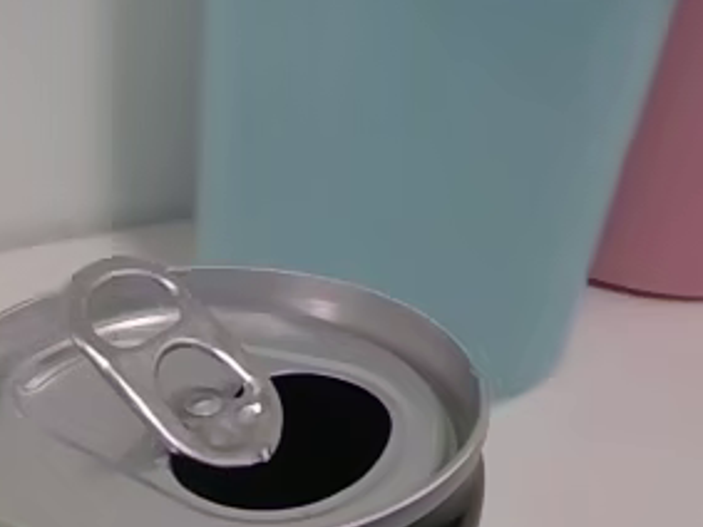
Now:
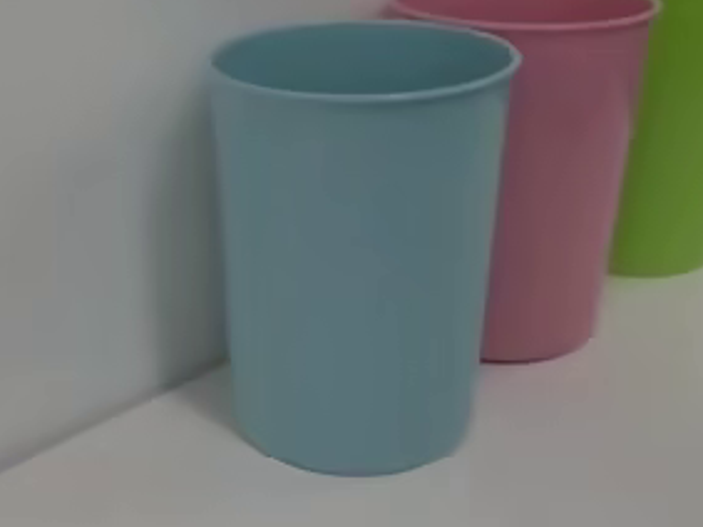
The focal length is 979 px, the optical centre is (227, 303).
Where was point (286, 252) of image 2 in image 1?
out of view
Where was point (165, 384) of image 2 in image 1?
[110, 205]
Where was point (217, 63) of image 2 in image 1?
out of view
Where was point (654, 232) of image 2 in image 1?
out of view
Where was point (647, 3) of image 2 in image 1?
out of view
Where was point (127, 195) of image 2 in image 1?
out of view
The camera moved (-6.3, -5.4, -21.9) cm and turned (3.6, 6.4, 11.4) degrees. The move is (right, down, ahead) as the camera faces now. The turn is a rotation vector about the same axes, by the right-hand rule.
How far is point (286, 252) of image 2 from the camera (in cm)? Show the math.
Same point in image 1: out of view, so can't triangulate
Estimated depth: about 50.1 cm
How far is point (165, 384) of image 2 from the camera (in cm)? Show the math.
Same point in image 1: (110, 205)
Lens distortion: small
Without the rotation = (110, 205) rotated by (-3.6, -6.4, -11.4) degrees = (-13, 302)
Disparity in x = -13 - 165 = -178 px
Pixels from centre = -13 - 227 = -240 px
Depth = (focal length * move right - pixels from centre * move ahead) / disparity = (979 * (-6.3) - (-240) * (-21.9)) / (-178) = (-6167.7 - 5256) / (-178) = -11423.7 / (-178) = 64.2 cm
